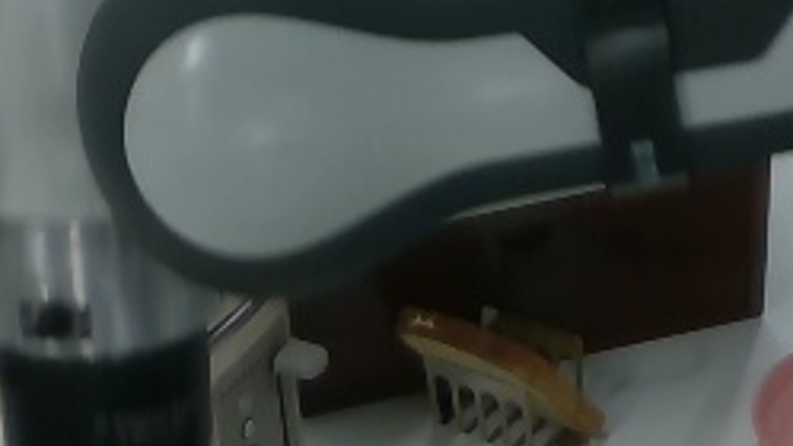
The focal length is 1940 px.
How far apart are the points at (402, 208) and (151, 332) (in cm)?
15.3
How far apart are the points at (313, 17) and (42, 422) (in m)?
0.216
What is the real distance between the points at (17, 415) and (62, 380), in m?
0.028
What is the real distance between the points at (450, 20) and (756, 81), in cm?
7.9
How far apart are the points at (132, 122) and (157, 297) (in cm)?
13.6
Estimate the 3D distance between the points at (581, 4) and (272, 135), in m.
0.085
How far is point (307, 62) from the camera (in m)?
0.495
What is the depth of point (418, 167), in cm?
50.5
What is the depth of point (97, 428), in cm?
65.2
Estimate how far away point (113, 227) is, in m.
0.620
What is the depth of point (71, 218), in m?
0.618
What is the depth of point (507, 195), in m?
0.510
